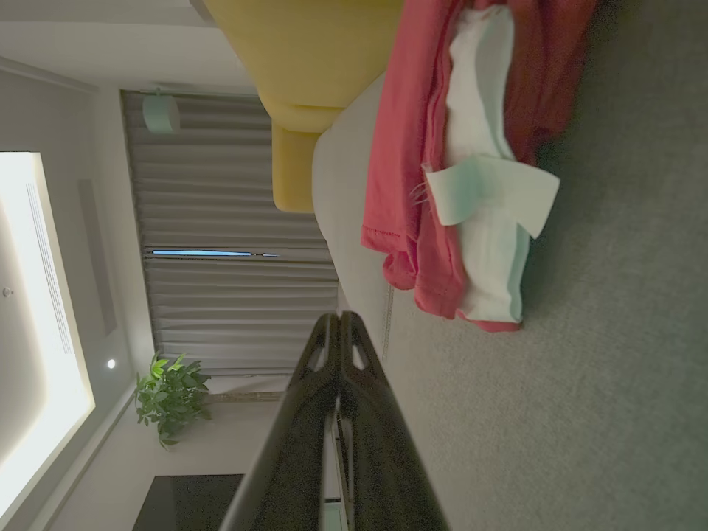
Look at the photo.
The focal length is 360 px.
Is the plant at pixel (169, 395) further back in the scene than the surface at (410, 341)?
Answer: yep
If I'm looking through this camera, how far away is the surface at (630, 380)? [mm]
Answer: roughly 135 mm
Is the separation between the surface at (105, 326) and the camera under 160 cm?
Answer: nope
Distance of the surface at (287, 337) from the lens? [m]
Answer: roughly 4.082 m
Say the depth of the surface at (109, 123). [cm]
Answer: roughly 318.9 cm
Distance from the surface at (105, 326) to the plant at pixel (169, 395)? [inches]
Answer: roughly 40.7 in
